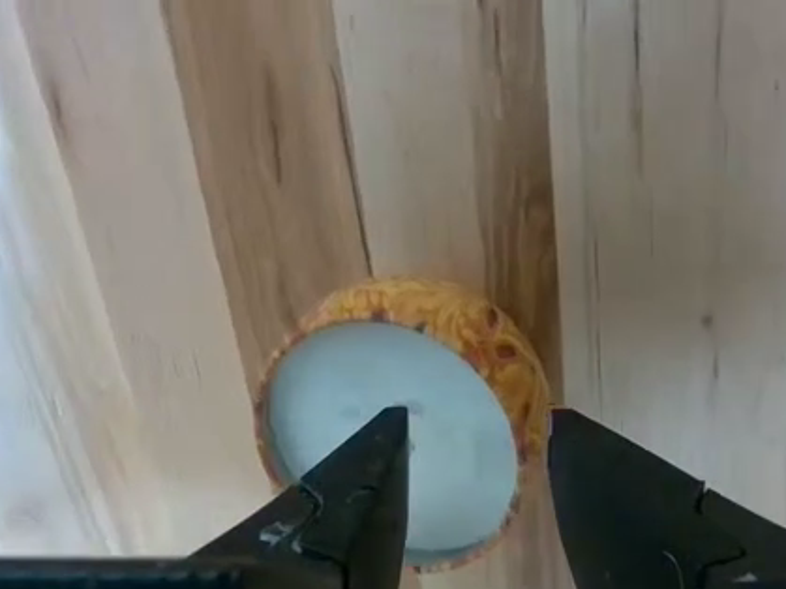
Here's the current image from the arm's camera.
How far left/right, up/down and in/out from the fingertips is the small orange patterned candle cup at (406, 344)? [cm] Roughly is fine.
Answer: Left: 1 cm, up: 2 cm, forward: 0 cm
